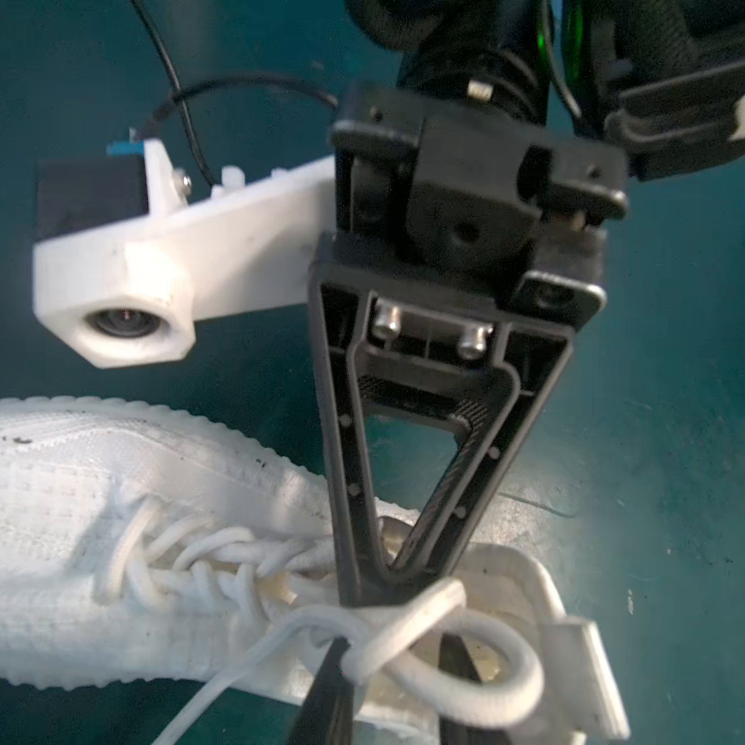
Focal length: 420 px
left/right distance from the fingertips to the shoe at pixel 66,541
The left/right displacement of the shoe at pixel 66,541 relative to the tool tip is 0.107 m left.
How far in the gripper's pointing direction does the shoe at pixel 66,541 lie beyond the fingertips?
The approach-axis offset between the TCP and the shoe at pixel 66,541 is 0.044 m.
